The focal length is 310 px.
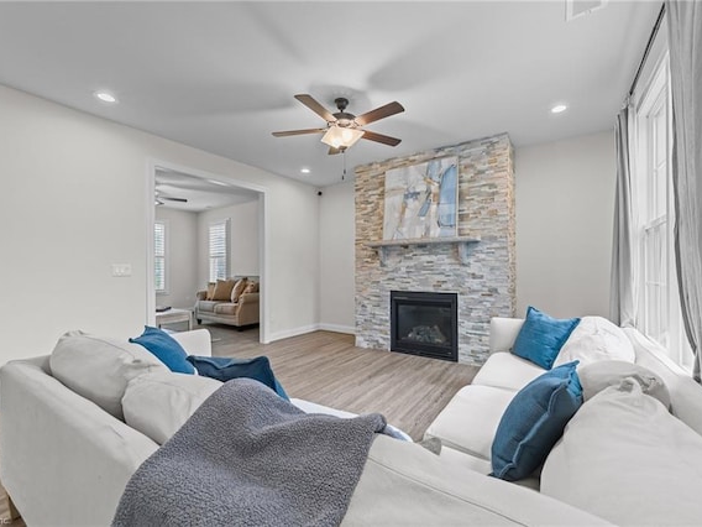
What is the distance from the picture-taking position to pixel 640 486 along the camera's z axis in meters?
0.57

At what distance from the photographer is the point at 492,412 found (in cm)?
152

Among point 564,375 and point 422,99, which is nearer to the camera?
point 564,375

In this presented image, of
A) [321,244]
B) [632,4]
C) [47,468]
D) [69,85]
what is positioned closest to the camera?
[47,468]

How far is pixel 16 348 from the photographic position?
278 cm

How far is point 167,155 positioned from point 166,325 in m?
4.04

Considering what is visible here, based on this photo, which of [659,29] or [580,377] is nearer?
[580,377]

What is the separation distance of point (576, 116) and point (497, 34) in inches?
68.0

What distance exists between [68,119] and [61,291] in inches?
64.1

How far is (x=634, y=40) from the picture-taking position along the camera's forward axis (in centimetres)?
200

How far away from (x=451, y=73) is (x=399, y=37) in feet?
1.97

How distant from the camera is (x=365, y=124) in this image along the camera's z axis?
8.70 feet

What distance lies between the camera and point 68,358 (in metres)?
1.33

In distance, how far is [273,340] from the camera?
16.3 feet

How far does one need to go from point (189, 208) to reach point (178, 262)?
54.5 inches

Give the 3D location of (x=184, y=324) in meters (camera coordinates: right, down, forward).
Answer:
(-3.46, 1.28, 6.63)

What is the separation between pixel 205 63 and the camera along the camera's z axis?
2.37m

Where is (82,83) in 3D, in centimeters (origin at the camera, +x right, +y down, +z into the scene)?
(-221, -149, 265)

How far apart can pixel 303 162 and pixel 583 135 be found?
11.7 feet

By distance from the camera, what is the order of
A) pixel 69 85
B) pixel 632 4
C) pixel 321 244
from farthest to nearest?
pixel 321 244 → pixel 69 85 → pixel 632 4

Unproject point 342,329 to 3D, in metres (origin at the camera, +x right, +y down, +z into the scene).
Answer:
(-0.13, 1.20, 5.62)

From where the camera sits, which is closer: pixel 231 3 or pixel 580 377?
pixel 580 377

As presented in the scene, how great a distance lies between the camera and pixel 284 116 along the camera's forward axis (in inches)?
124
